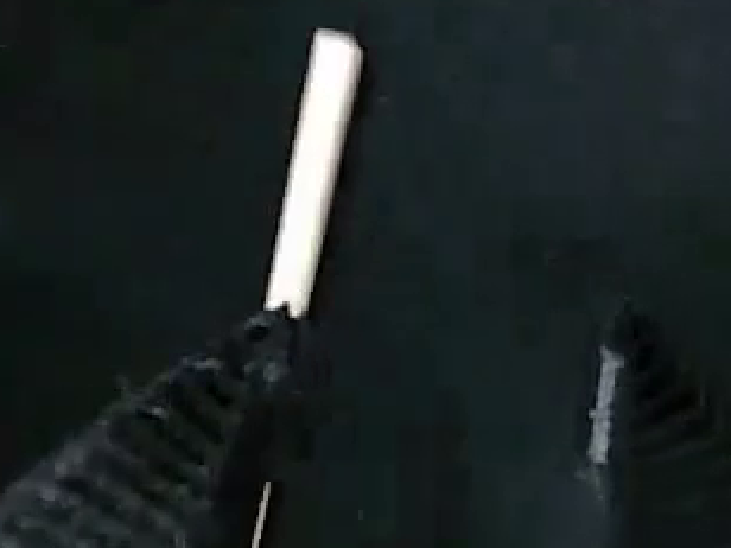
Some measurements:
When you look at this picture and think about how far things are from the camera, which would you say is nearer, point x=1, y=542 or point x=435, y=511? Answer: point x=1, y=542
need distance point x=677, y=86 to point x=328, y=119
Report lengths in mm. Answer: 49 mm
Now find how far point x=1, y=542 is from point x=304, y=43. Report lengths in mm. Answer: 83 mm
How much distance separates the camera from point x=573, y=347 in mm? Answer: 156 mm
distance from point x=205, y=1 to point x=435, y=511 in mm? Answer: 85 mm
